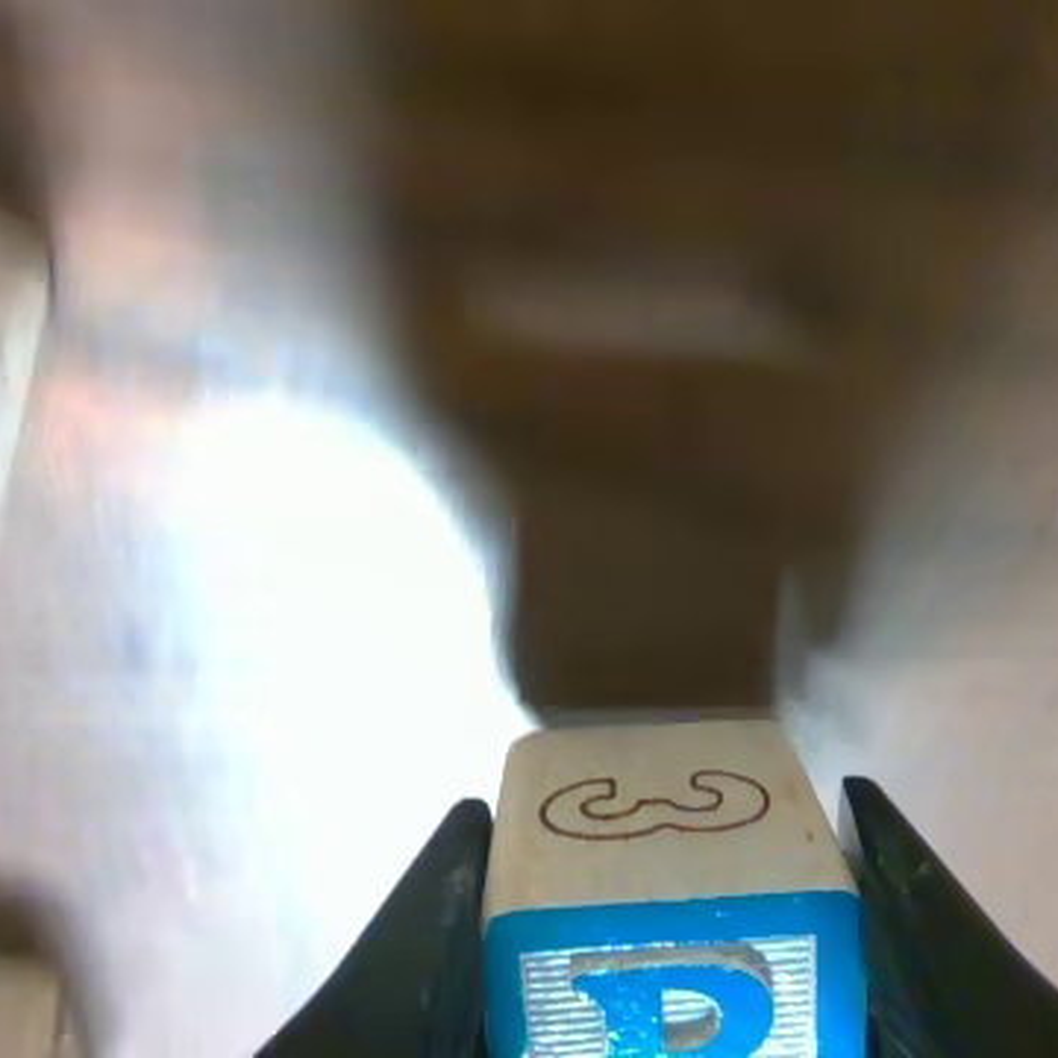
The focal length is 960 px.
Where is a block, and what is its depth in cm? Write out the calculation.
Position in the image: (668, 897)
Edges: (486, 889), (853, 889)
Size in the image = 853 - 486 = 367 px
True size ≈ 2.9 cm
Depth = focal length · true size / size in the image = 960 · 2.9 / 367 = 7.6 cm
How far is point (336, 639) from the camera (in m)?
0.103
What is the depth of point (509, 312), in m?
0.086
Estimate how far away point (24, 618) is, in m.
0.099
